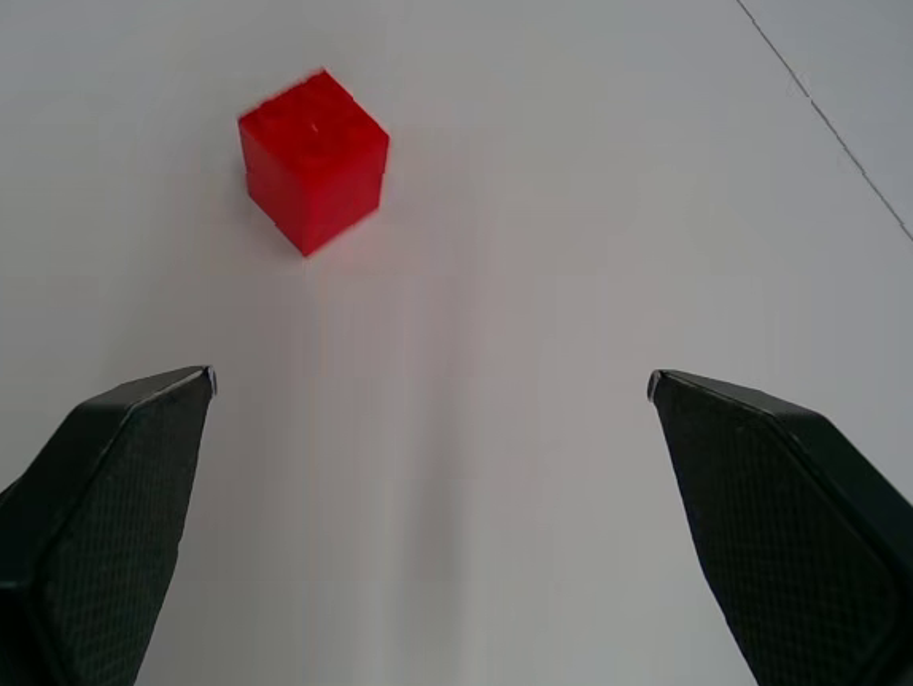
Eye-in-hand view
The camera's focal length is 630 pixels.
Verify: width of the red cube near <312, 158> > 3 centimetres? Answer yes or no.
yes
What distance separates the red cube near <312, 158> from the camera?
19.0 centimetres.
